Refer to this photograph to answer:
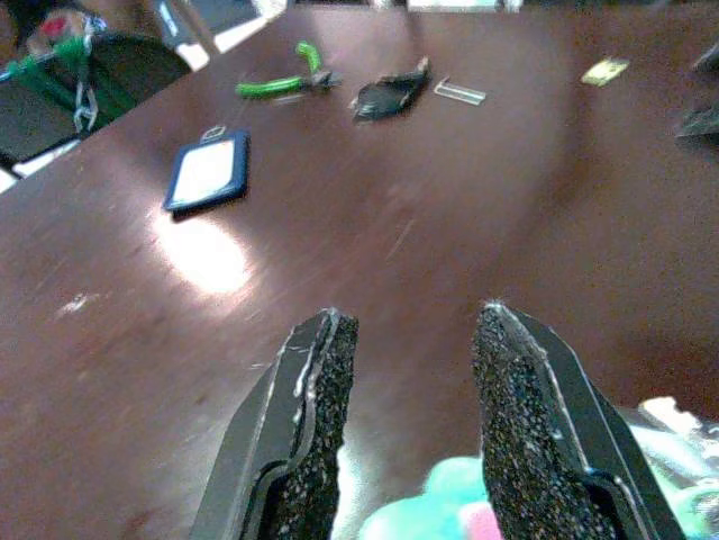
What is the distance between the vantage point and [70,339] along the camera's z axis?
0.311 metres

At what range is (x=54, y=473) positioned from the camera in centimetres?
23.3

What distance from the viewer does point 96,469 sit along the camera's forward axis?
0.227 meters

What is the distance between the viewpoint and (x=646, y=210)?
9.47 inches

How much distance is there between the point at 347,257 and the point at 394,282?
0.137 ft

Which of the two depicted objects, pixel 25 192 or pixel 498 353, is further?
pixel 25 192

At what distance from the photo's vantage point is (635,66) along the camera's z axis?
342mm

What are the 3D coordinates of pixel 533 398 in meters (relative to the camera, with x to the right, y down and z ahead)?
(0.028, 0.022, 0.077)

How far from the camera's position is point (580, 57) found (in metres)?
0.376

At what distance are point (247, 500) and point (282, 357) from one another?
0.028 metres

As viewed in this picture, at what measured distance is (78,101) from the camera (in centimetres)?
76.7

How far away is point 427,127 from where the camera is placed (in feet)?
1.205

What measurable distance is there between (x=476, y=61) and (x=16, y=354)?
1.445 ft

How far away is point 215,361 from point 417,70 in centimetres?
32.4

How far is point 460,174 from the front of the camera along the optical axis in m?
0.313

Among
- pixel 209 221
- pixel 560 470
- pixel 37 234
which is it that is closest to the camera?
pixel 560 470

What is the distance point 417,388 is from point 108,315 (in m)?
0.231

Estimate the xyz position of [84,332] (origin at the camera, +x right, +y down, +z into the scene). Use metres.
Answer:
(-0.192, 0.043, 0.311)

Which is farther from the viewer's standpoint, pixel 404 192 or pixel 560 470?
pixel 404 192

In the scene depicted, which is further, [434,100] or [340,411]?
[434,100]

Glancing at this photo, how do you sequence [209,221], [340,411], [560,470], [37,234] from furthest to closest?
[37,234], [209,221], [340,411], [560,470]

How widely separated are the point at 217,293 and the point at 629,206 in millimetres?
250

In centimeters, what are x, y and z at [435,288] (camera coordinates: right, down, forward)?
(3.8, 1.0, 24.8)
